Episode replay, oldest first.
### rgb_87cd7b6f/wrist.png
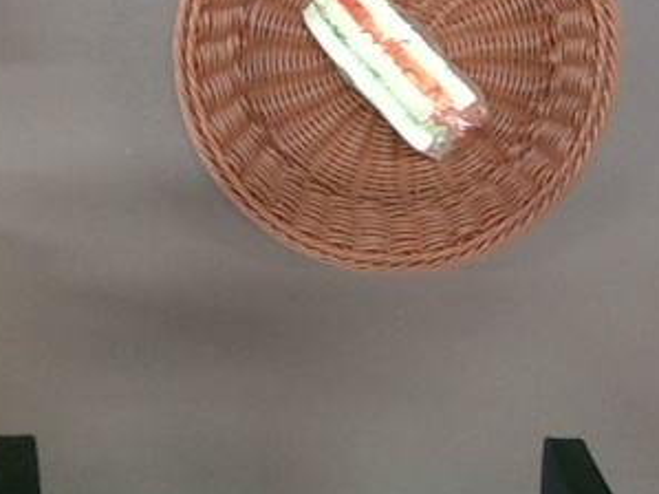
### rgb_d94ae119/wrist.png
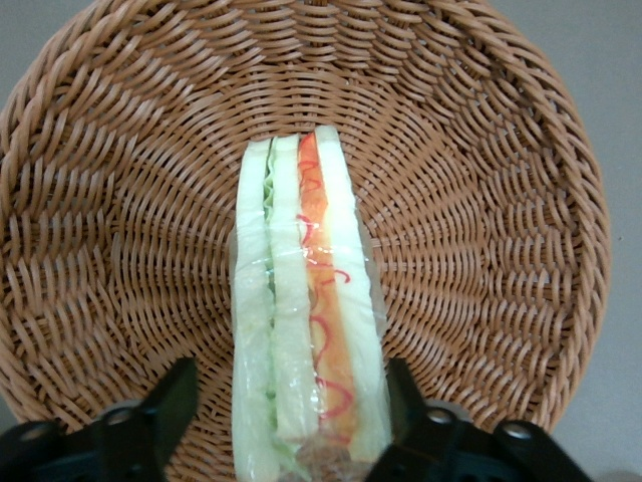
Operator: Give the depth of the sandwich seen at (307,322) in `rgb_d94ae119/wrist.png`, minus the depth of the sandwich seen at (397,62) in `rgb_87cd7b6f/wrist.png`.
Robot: -38.2 cm.
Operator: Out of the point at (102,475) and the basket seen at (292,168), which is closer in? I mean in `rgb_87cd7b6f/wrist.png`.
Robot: The basket seen at (292,168).
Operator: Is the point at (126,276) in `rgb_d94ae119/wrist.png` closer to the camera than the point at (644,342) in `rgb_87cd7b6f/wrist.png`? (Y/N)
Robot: Y.
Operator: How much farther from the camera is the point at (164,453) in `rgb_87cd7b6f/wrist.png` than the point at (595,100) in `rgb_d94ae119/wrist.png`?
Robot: 47.4 cm.
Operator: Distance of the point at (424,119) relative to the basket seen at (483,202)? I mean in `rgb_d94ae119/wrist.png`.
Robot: 5.8 cm.
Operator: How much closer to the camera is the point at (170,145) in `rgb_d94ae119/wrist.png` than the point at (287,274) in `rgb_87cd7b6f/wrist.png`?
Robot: 45.4 cm.
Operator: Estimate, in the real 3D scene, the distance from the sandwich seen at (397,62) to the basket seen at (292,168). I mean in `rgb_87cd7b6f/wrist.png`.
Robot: 13.8 cm.
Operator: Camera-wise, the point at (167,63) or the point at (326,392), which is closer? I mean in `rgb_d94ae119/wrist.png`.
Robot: The point at (326,392).
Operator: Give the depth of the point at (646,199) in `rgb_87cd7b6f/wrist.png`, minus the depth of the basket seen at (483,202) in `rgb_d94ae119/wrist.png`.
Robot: 40.9 cm.
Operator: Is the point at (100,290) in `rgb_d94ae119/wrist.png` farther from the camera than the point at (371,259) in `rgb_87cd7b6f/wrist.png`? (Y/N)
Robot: N.
